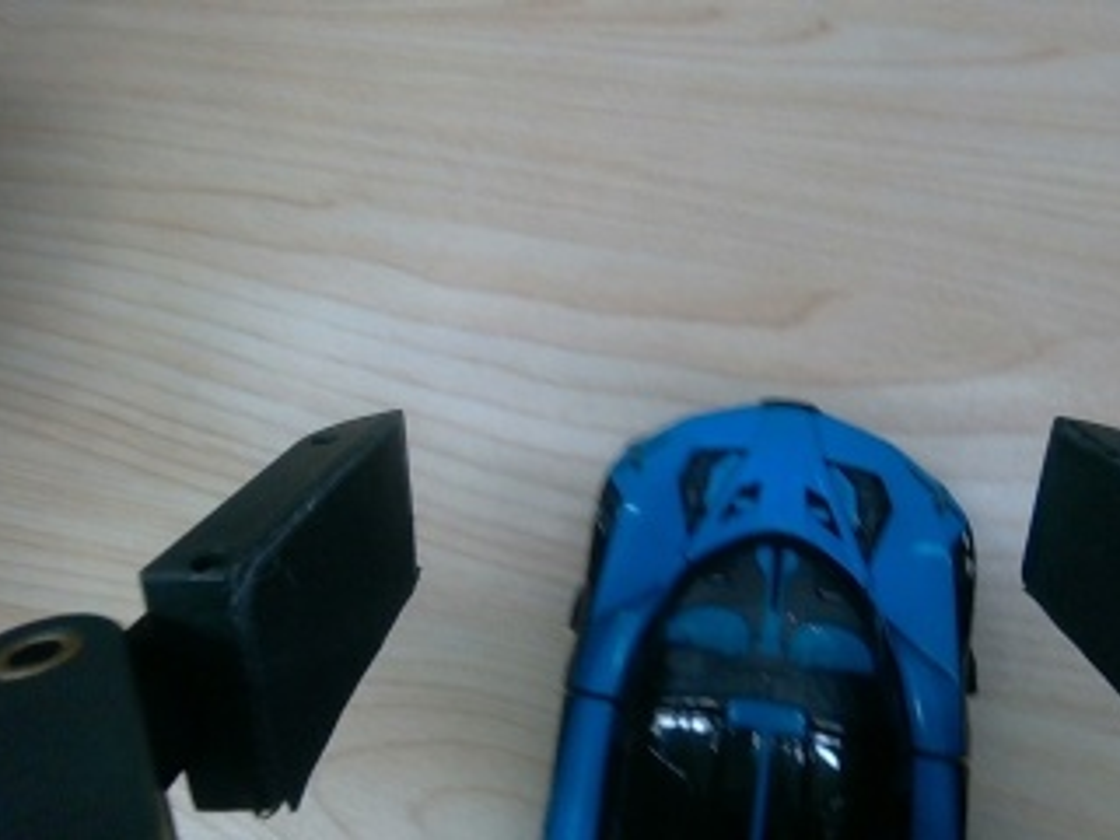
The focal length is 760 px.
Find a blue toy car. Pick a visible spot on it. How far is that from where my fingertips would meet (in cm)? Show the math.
Where the fingertips would meet: at (703, 463), depth ≈ 11.2 cm
Blue toy car: at (764, 719), depth ≈ 11.4 cm
Ahead = object depth - fingertip depth = 11.4 - 11.2 = 0.2 cm
Right of the fingertips ≈ 0.9 cm
Down from the fingertips ≈ 3.9 cm
Total distance = sqrt(ahead^2 + right^2 + down^2) = sqrt(0.2^2 + 0.9^2 + 3.9^2) = 4.0 cm
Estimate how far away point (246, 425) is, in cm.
17.6
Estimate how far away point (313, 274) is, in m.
0.195
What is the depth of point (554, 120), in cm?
21.4
